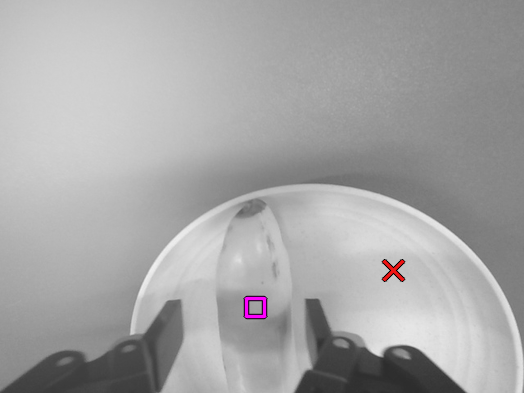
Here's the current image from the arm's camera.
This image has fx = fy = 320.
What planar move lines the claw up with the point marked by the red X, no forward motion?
Right: 0.080 meters and up: 0.021 meters.
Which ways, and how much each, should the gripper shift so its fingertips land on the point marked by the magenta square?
Right: 0.007 meters, up: 0.013 meters and back: 0.020 meters.
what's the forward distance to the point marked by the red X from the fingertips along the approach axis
0.005 meters.
